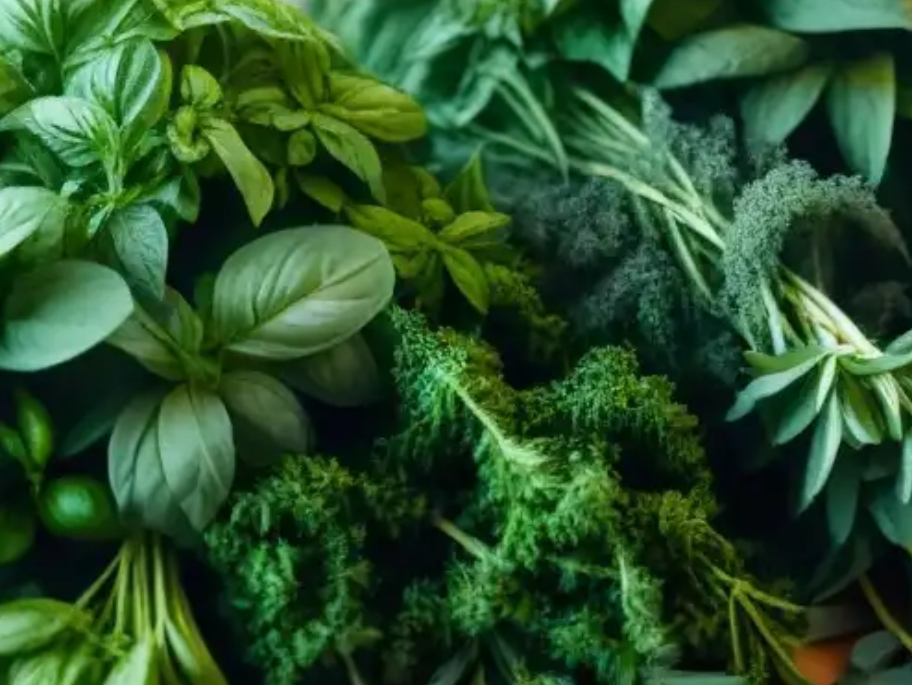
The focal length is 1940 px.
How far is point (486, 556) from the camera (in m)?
0.851
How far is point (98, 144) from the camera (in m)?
0.879
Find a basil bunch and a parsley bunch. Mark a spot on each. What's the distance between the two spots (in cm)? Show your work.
Basil bunch: pixel (6, 325), depth ≈ 85.5 cm
Parsley bunch: pixel (495, 584), depth ≈ 84.6 cm
Gap in the image plane ≈ 24.2 cm
Depth gap = 85.5 − 84.6 = 0.9 cm
Distance = √(gap in the image plane² + depth gap²) = √(24.2² + 0.9²) = 24.2 cm
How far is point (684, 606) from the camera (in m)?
0.879
